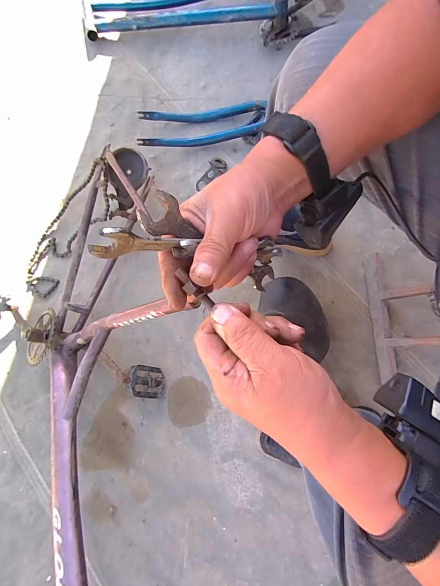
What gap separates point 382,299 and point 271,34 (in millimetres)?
827

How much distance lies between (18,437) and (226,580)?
537 mm

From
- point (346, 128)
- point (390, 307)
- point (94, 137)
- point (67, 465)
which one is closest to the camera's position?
point (346, 128)

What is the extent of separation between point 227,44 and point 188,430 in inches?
43.93

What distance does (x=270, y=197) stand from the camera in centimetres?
24.1

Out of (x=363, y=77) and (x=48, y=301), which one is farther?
(x=48, y=301)

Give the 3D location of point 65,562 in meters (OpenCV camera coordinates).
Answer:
(-0.220, 0.385, 0.416)

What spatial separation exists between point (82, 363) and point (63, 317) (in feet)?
0.473

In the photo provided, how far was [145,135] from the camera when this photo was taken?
0.863 metres

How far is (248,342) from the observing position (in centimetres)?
19.4

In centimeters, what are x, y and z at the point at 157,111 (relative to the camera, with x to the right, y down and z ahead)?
(-18.3, -53.0, 85.5)

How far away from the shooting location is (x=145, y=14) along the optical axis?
0.904 meters

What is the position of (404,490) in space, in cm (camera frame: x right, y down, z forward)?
(11.3, 12.1, 17.9)

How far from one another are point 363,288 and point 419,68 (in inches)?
21.86

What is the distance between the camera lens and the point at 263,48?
88.5 centimetres

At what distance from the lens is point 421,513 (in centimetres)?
17.1

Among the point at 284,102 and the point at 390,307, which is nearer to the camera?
the point at 284,102

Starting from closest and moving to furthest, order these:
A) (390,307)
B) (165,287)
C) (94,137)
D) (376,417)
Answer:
(165,287) < (376,417) < (390,307) < (94,137)

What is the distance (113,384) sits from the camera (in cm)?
70.0

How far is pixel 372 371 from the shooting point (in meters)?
0.677

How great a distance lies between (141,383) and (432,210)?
59.7 centimetres

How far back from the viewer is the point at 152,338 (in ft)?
2.331

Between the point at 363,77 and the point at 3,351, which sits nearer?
the point at 363,77
